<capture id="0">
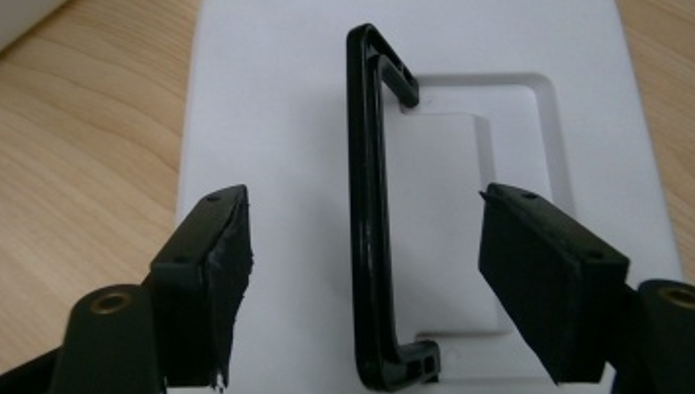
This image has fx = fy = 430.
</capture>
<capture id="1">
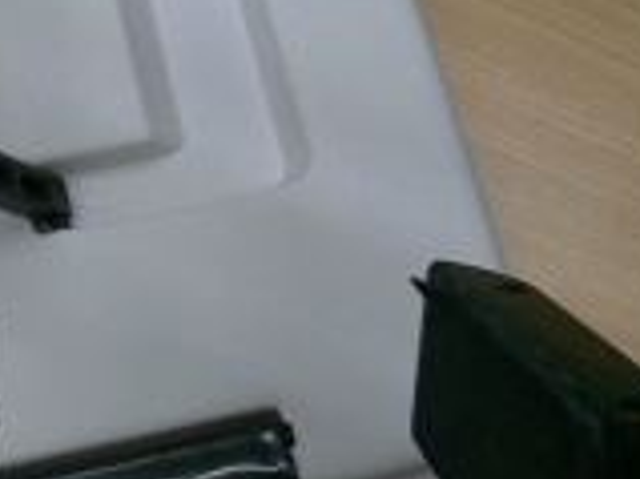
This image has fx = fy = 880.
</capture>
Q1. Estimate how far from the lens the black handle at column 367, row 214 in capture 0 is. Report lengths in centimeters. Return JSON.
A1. {"estimate_cm": 11.3}

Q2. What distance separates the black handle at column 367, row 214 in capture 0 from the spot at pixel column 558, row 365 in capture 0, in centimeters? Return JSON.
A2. {"estimate_cm": 5.5}

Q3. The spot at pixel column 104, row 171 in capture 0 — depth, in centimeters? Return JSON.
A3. {"estimate_cm": 18.3}

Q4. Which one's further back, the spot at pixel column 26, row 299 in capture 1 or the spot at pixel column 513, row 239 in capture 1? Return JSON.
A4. {"estimate": "spot at pixel column 513, row 239 in capture 1"}

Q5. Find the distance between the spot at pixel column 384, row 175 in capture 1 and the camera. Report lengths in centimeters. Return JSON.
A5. {"estimate_cm": 18.9}

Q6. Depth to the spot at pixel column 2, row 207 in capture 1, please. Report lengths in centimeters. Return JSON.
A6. {"estimate_cm": 16.0}

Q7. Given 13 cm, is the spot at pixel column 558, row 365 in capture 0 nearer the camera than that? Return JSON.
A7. {"estimate": true}

